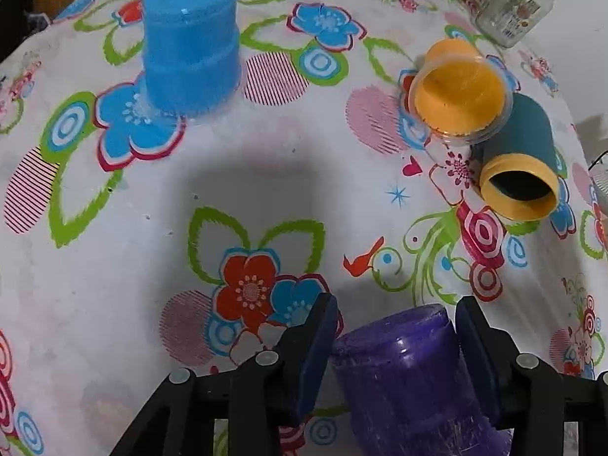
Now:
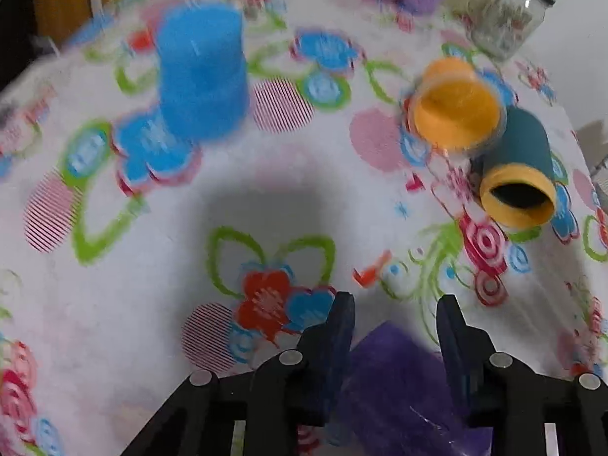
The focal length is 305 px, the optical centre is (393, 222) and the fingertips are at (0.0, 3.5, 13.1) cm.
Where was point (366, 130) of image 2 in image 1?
[363, 108]
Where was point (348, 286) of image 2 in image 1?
[336, 276]
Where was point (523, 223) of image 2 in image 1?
[524, 215]
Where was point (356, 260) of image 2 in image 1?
[346, 247]
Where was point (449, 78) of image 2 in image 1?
[454, 59]
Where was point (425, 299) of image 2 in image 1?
[418, 291]
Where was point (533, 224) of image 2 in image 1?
[534, 216]
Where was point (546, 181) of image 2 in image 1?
[550, 173]
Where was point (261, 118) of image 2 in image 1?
[252, 91]
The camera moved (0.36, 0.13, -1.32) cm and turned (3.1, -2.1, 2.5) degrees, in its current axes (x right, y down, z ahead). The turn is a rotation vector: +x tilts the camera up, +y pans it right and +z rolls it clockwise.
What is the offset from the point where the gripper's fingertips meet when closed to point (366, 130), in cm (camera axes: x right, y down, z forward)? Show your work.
In image 1: (363, 108)
Lens distortion: small
With the camera's turn undone = (363, 108) rotated by (-3.1, 2.1, -2.5) degrees = (370, 128)
Parallax in x = 370 − 366 = 4 px, too small to triangulate
Depth ≈ 23.2 cm
Right of the camera ≈ -2.2 cm
Down from the camera ≈ -7.3 cm
Offset = (right, down, depth) − fingertips = (-2.2, -7.3, 23.2) − (0.0, 3.5, 13.1) = (-2.2, -10.8, 10.1) cm
Would closing now pinch that exact spot? no
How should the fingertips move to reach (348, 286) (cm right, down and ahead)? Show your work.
In image 1: (336, 276)
Lens distortion: small
With the camera's turn undone = (336, 276) rotated by (-3.1, 2.1, -2.5) degrees = (350, 295)
Parallax in y = 295 − 286 = 9 px, too small to triangulate
Depth ≈ 17.6 cm
Right of the camera = (x − centre x) × depth ÷ focal length = (348 − 393) × 17.6 ÷ 305 = -2.6 cm
Down from the camera = (y − centre y) × depth ÷ focal length = (286 − 222) × 17.6 ÷ 305 = 3.7 cm
Offset = (right, down, depth) − fingertips = (-2.6, 3.7, 17.6) − (0.0, 3.5, 13.1) = (-2.6, 0.2, 4.5) cm
Would closing now pinch that exact spot? no
